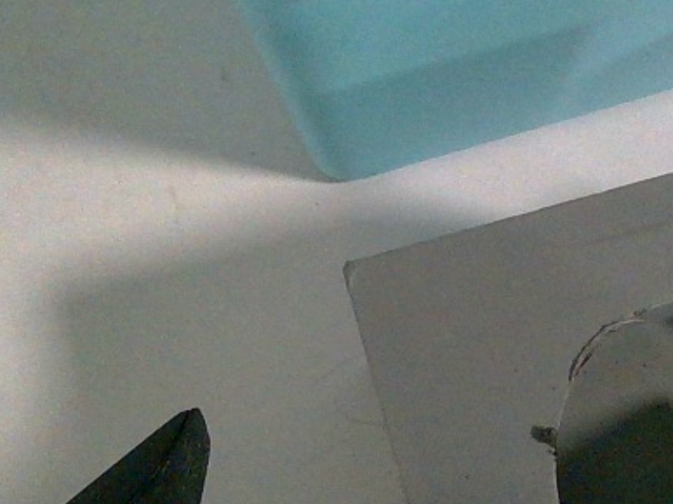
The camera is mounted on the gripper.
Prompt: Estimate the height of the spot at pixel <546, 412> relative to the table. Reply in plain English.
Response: It's 8.0 centimeters up.

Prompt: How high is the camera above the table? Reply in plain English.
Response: The camera is at 17.8 centimeters.

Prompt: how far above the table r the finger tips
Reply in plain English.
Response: The tips are 7.5 centimeters up.

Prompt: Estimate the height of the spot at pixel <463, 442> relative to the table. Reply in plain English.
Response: It's 8.0 centimeters up.

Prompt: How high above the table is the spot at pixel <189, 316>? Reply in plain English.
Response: Its height is 0.0 centimeters.

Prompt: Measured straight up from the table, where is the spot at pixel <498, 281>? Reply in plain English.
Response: Its height is 8.0 centimeters.

